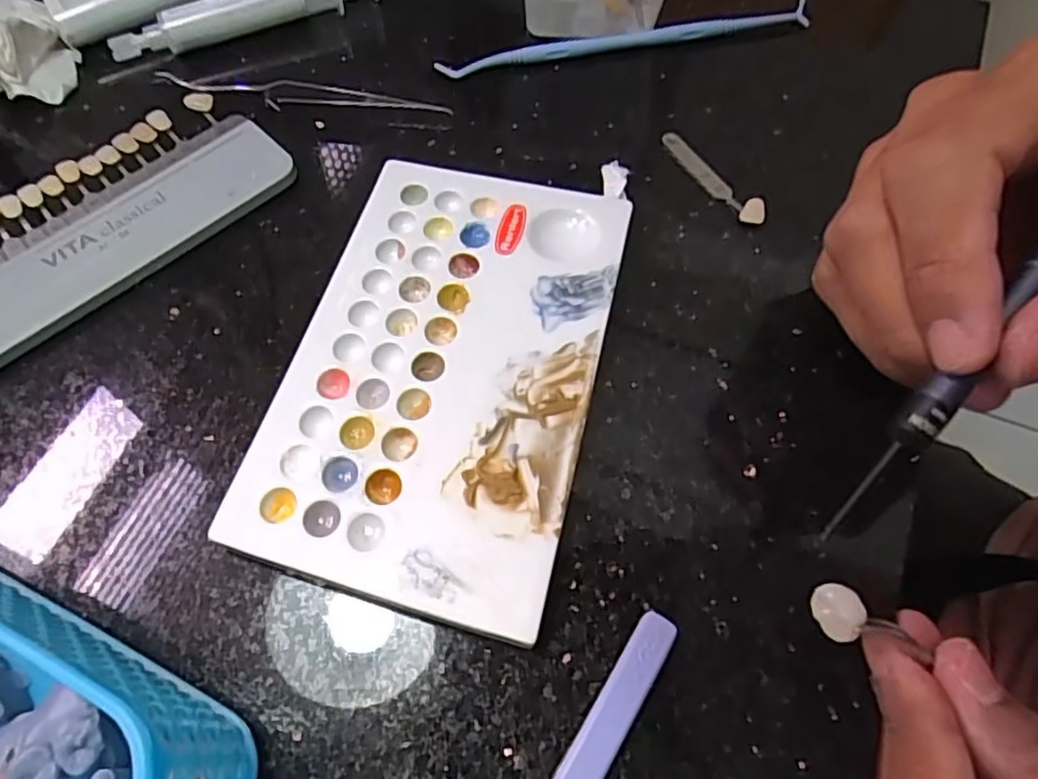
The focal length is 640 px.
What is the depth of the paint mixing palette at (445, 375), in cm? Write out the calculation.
Edge pixels: (610, 163), (470, 631)
Real size across the view ≈ 15.8 cm
Apparent size = √((610 − 470)² + (631 − 163)²) = 488 px
Depth = focal length × real size / apparent size = 640 × 15.8 / 488 = 20.7 cm
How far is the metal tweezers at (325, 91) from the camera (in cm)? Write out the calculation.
Edge pixels: (153, 74), (452, 114)
Real size across the view ≈ 12.8 cm
Apparent size = √((452 − 153)² + (114 − 74)²) = 302 px
Depth = focal length × real size / apparent size = 640 × 12.8 / 302 = 27.1 cm
